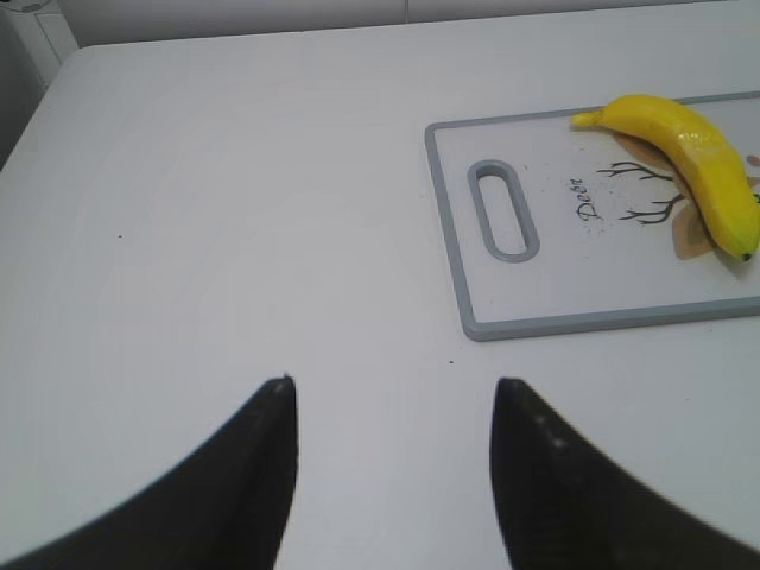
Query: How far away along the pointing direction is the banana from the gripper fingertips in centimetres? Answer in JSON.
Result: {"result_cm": 33.6}
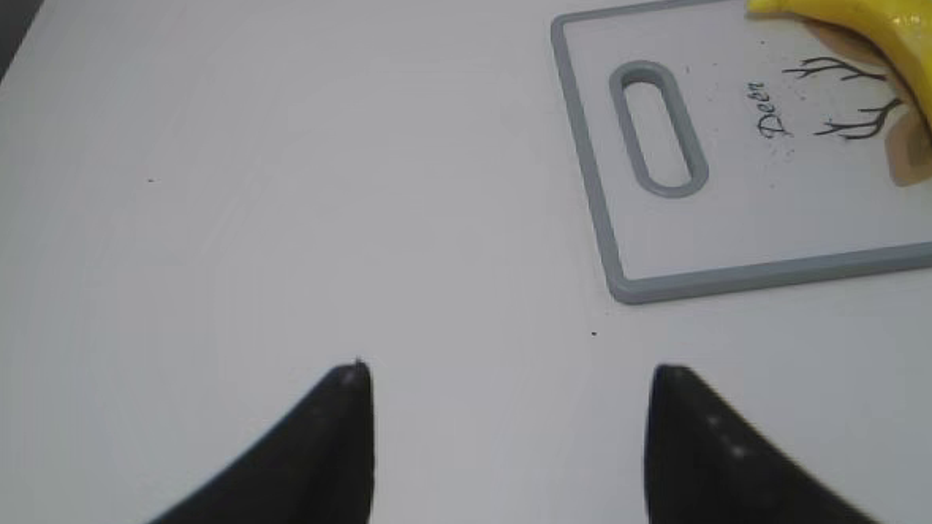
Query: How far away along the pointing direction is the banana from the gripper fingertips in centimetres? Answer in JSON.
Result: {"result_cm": 34.3}
